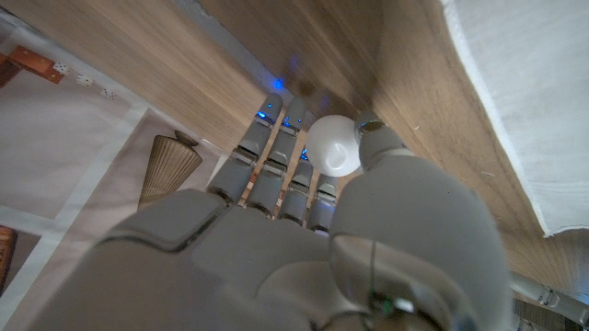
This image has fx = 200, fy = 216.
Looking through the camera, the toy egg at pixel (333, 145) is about 13.8 cm away.
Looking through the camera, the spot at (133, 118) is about 32.1 cm away.
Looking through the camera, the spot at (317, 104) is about 16.4 cm away.
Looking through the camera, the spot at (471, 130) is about 12.6 cm away.
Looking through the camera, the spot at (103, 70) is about 28.7 cm away.
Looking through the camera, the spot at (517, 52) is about 8.3 cm away.
